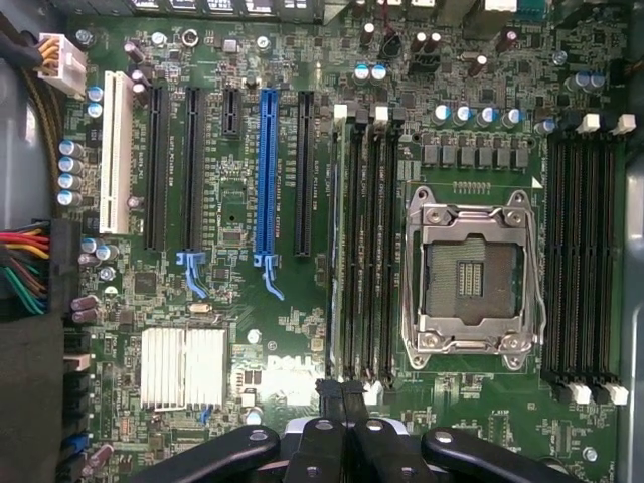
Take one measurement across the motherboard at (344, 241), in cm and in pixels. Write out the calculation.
Actual size ≈ 31.1 cm
Edge pixels: (78, 241), (621, 241)
Size in pixels = 621 − 78 = 543 px
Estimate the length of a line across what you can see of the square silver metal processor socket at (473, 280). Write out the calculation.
Actual size ≈ 8.3 cm
Edge pixels: (473, 206), (473, 353)
Size in pixels = 353 − 206 = 147 px
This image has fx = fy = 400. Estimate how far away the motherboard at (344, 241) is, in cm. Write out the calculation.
Depth = focal length × actual size / size in pixels = 400 × 31.1 / 543 = 22.9 cm
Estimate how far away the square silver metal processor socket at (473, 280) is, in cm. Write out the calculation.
Depth = focal length × actual size / size in pixels = 400 × 8.3 / 147 = 22.6 cm
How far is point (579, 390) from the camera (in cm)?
21.2
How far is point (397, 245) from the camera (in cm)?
22.6
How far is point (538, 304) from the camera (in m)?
0.23
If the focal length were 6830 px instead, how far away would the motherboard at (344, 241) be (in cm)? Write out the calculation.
Depth = focal length × actual size / size in pixels = 6830 × 31.1 / 543 = 391.2 cm
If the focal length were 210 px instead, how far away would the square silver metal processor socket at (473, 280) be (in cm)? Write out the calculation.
Depth = focal length × actual size / size in pixels = 210 × 8.3 / 147 = 11.9 cm
